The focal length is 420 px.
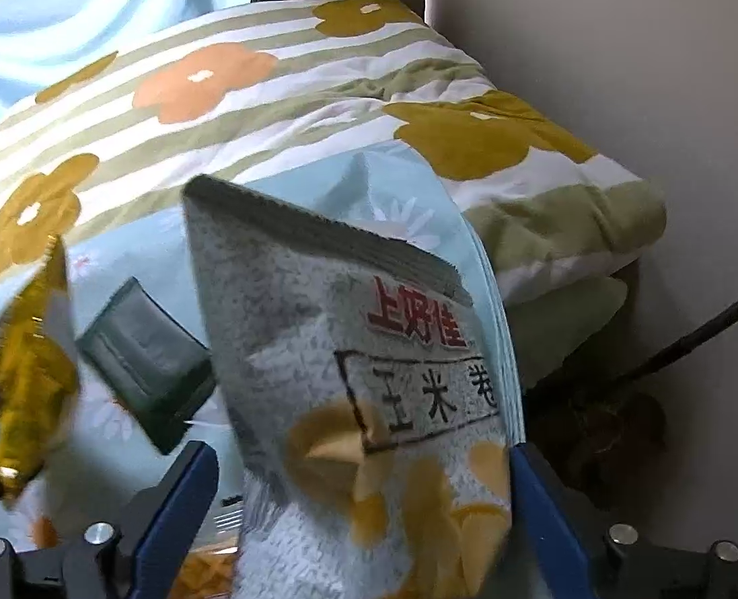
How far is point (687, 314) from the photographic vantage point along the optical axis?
0.485 metres

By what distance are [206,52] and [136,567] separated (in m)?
0.939

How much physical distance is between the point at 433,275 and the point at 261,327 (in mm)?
69

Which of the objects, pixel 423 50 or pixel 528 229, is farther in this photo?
pixel 423 50

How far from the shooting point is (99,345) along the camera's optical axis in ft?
0.618

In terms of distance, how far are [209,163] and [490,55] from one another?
690 millimetres

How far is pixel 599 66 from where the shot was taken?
0.524m

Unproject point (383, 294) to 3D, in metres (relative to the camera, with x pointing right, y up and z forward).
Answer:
(0.003, 0.001, 0.098)

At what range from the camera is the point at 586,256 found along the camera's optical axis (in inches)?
15.43

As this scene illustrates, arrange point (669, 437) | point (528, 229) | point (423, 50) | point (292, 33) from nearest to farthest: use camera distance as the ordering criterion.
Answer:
point (528, 229), point (669, 437), point (423, 50), point (292, 33)

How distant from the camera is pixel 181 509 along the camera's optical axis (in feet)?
0.257

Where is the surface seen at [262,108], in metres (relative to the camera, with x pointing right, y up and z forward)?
(-0.170, 0.316, 0.612)

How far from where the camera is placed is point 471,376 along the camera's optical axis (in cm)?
12.0

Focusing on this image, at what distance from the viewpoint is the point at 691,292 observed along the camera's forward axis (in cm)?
47.3

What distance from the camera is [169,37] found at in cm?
76.9

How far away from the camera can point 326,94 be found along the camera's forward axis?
619 mm

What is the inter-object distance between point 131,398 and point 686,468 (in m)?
0.763

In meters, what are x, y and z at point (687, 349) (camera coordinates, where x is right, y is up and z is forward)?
(0.323, -0.041, 0.324)

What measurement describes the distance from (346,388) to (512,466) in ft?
0.198

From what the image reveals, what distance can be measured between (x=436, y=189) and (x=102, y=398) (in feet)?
0.689

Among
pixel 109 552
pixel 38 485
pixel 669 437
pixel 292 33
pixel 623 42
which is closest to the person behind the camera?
pixel 109 552

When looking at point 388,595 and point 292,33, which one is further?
point 292,33

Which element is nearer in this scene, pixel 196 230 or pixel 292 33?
pixel 196 230
